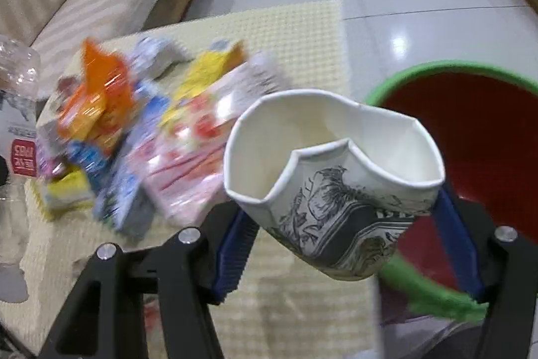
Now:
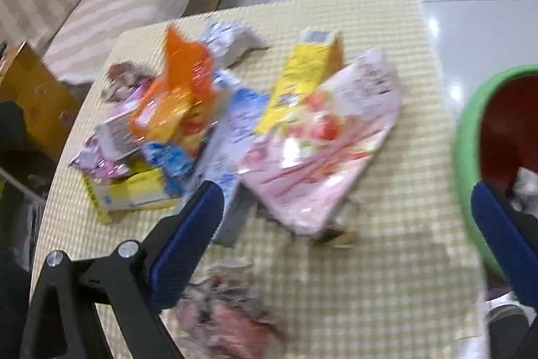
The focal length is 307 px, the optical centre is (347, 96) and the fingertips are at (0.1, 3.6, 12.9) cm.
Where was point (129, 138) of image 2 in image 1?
[60, 139]
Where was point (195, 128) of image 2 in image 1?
[109, 130]
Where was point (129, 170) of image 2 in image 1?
[65, 169]
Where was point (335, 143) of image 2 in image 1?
[216, 141]
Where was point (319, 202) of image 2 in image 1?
[197, 196]
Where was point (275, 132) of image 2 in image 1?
[163, 130]
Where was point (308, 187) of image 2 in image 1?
[189, 182]
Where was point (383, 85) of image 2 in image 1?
[268, 86]
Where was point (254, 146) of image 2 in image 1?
[143, 143]
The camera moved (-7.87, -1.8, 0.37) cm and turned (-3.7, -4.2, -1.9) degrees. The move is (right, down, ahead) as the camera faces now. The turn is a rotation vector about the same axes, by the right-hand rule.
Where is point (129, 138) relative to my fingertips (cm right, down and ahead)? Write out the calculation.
Same point in image 1: (60, 139)
Lens distortion: too large to triangulate
Depth ≈ 22.6 cm
Right of the camera ≈ -19.9 cm
Down from the camera ≈ 3.8 cm
Offset = (right, down, depth) - fingertips = (-19.9, 3.8, 22.6) - (0.1, 3.6, 12.9) = (-20.0, 0.2, 9.7) cm
Would the fingertips close on that exact spot? no
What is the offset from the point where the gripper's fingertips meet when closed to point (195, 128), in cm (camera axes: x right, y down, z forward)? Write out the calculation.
Same point in image 1: (109, 130)
Lens distortion: too large to triangulate
Depth ≈ 24.2 cm
Right of the camera ≈ -13.2 cm
Down from the camera ≈ 2.8 cm
Offset = (right, down, depth) - fingertips = (-13.2, 2.8, 24.2) - (0.1, 3.6, 12.9) = (-13.3, -0.8, 11.3) cm
Would the fingertips close on that exact spot? no
